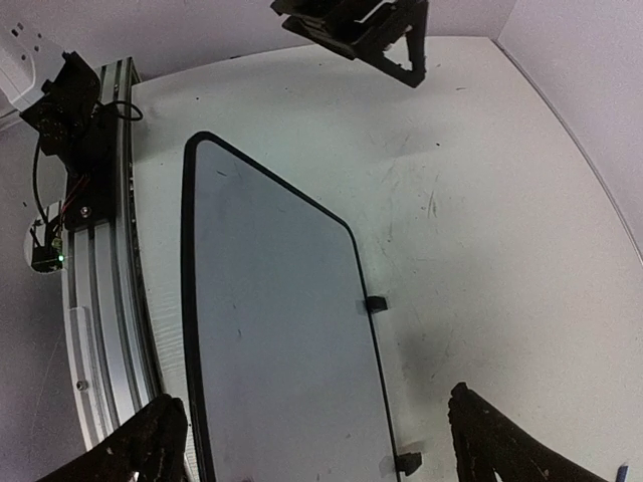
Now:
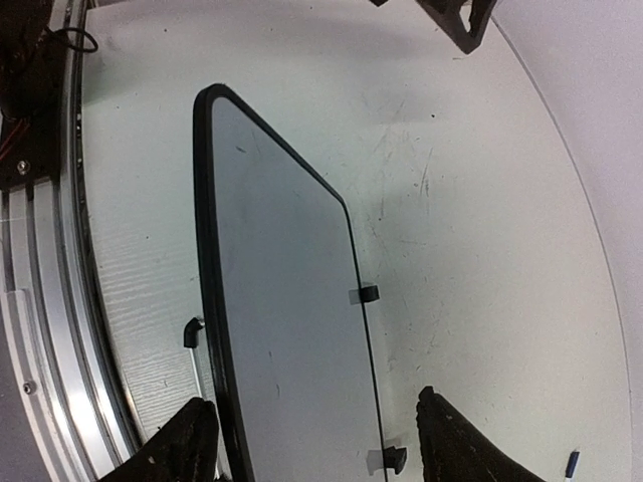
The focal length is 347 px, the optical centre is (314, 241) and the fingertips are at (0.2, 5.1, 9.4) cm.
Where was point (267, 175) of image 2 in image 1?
[249, 193]
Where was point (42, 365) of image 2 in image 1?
[95, 368]
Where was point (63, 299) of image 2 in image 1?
[116, 316]
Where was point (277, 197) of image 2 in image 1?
[259, 209]
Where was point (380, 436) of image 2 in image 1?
[390, 438]
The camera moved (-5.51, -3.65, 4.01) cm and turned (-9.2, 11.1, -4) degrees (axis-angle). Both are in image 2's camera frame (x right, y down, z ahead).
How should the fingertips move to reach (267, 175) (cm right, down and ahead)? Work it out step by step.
Match in image 1: (249, 193)
Lens distortion: small
With the camera's turn undone = (249, 193) rotated by (9.2, -11.1, 4) degrees = (178, 122)
Parallax in x = 178 - 267 = -89 px
Pixels from centre = 178 - 314 = -136 px
Depth = (focal length · move right - pixels from centre · move ahead) / parallax = (347 · (-5.51) - (-136) · 4.01) / (-89) = (-1911.97 - (-545.36)) / (-89) = -1366.61 / (-89) = 15.4 cm
Right of the camera = (x - centre x) · depth / focal length = (267 - 314) · 15.4 / 347 = -2.1 cm
Down from the camera = (y - centre y) · depth / focal length = (175 - 241) · 15.4 / 347 = -2.9 cm
Offset = (right, down, depth) - fingertips = (-2.1, -2.9, 15.4) - (0.2, 5.1, 9.4) = (-2.3, -8.0, 6.0) cm
If I closed now, would that point be between the fingertips? no
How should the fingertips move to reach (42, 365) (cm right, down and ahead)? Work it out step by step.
Match in image 1: (95, 368)
Lens distortion: too large to triangulate
Depth by eye ≈ 21.5 cm
Right of the camera ≈ -22.7 cm
Down from the camera ≈ 10.3 cm
Offset = (right, down, depth) - fingertips = (-22.7, 10.3, 21.5) - (0.2, 5.1, 9.4) = (-22.9, 5.2, 12.1) cm
If I closed now, would that point be between the fingertips? no
